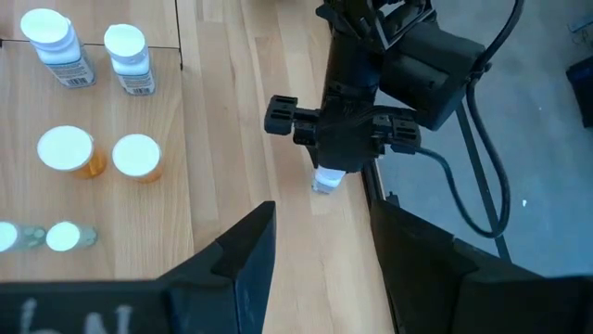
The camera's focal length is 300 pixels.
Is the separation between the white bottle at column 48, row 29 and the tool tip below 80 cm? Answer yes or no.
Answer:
Yes
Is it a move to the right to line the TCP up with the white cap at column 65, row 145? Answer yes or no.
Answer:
No
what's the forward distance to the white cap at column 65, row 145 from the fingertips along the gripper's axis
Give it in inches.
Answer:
7.2
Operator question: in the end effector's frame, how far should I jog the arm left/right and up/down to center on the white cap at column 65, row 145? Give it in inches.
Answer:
left: 9.3, then down: 1.1
